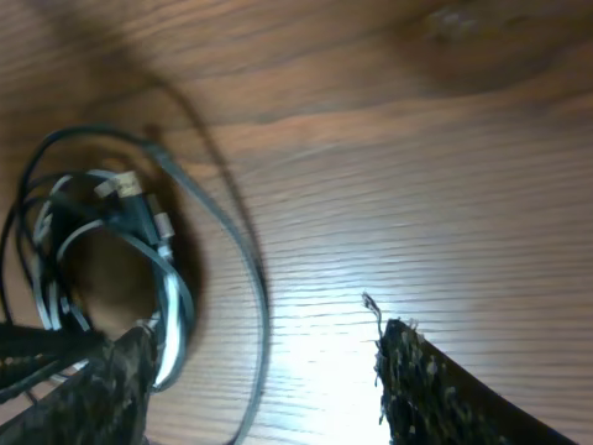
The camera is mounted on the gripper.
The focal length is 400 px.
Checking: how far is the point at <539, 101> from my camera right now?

171 mm.

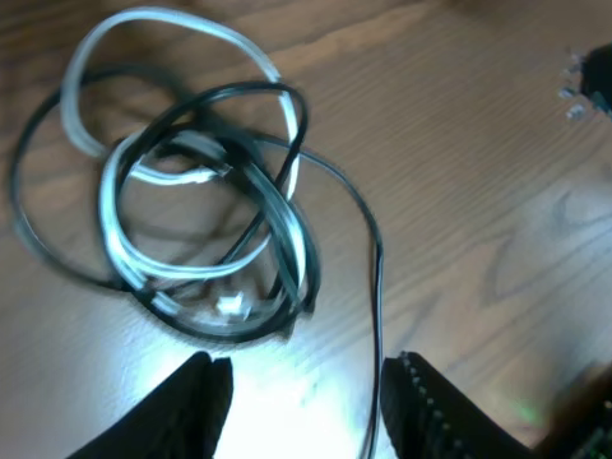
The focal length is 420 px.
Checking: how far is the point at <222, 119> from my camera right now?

244 mm.

